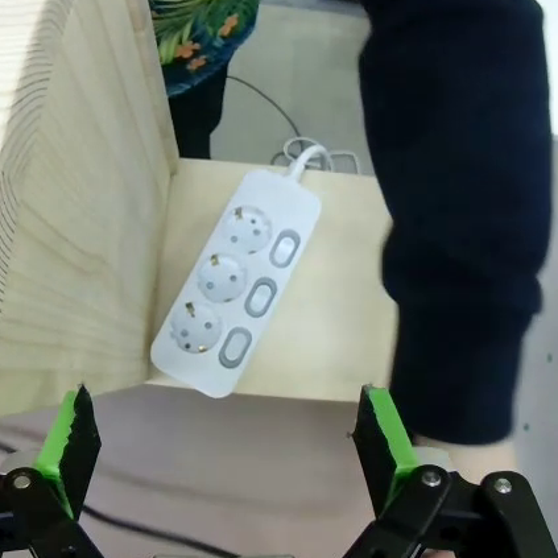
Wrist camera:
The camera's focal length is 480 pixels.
- the power strip camera range (centimetres): 36
- the power strip long side (centimetres): 19
- gripper opening for the power strip (centimetres): 7
